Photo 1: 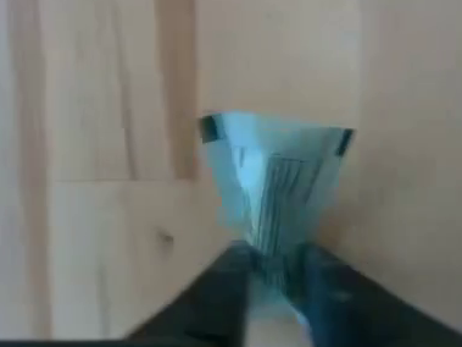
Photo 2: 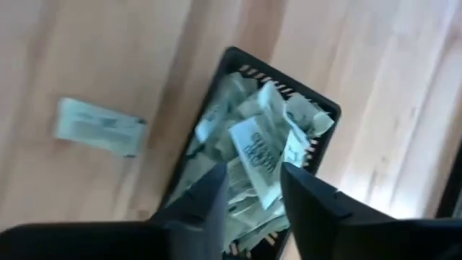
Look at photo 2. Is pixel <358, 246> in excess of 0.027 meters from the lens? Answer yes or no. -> Yes
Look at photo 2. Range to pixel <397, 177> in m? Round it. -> 0.31
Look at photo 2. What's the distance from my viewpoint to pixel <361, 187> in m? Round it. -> 0.29
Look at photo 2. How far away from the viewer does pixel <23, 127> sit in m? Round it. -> 0.18
